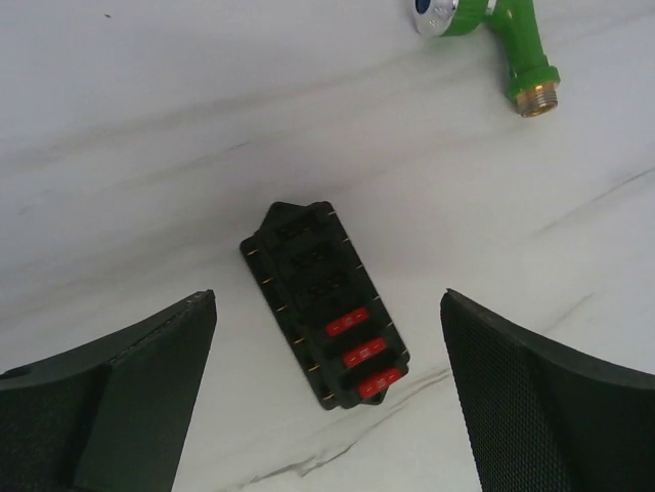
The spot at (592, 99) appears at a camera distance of 25 cm.
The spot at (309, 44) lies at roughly 23 cm from the camera.
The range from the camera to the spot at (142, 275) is 20 cm.
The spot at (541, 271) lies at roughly 24 cm from the camera.
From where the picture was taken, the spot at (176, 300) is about 20 cm away.
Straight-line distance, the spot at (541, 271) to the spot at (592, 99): 12 cm.
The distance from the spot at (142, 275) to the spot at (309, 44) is 15 cm.
